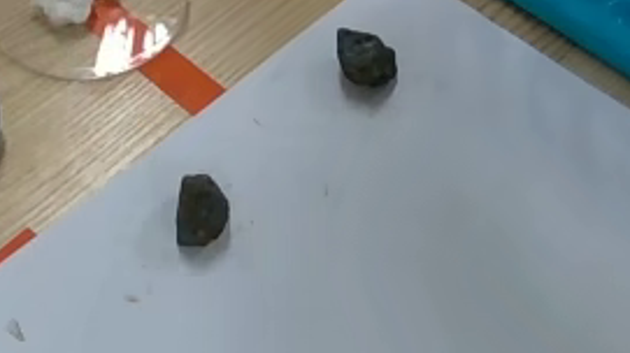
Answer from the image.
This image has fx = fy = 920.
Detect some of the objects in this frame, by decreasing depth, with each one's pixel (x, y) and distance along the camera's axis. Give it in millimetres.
1. dark gray rock: [363, 59]; 379 mm
2. dark gray rock: [203, 212]; 341 mm

